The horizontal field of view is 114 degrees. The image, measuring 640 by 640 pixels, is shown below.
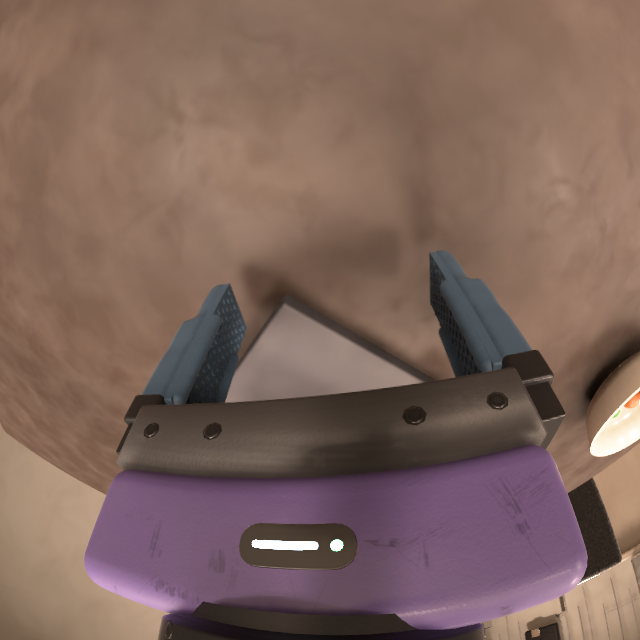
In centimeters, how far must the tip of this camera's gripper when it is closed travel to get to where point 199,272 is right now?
7.9

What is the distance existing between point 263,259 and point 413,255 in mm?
81

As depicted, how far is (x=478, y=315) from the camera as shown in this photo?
0.094 m

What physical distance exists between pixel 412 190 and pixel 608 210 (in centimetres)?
13.5

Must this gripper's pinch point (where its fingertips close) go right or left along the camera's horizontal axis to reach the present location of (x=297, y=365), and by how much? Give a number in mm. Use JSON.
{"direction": "left", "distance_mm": 19}

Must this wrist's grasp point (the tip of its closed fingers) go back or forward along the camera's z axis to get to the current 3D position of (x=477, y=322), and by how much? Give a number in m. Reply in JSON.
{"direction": "back", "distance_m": 0.060}

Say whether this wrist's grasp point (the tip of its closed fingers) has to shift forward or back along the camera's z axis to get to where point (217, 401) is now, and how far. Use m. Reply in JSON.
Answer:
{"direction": "back", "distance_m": 0.034}

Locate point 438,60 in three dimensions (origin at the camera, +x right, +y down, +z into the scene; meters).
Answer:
(0.054, -0.117, 0.104)

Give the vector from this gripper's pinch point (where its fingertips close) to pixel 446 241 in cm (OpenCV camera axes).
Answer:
(6.2, -2.8, 0.5)

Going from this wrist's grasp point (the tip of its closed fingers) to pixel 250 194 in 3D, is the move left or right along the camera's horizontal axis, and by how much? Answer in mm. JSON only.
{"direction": "left", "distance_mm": 40}

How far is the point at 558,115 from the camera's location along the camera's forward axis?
4.30 inches

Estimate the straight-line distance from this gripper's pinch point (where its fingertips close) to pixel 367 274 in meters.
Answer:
0.030

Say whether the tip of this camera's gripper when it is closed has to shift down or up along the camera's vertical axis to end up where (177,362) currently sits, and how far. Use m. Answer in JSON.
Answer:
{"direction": "down", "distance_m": 0.029}

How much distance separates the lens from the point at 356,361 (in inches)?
7.59

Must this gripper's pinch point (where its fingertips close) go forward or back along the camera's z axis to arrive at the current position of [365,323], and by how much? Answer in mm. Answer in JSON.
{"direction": "forward", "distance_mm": 38}

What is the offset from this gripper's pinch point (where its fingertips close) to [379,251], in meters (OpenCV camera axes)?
(0.026, -0.022, 0.011)

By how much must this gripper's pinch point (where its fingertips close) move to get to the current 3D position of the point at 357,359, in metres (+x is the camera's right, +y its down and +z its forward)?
(0.017, 0.037, 0.039)

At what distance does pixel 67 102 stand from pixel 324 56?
5.68 inches

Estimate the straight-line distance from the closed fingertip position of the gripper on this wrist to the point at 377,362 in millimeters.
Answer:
64

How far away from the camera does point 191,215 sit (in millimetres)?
154
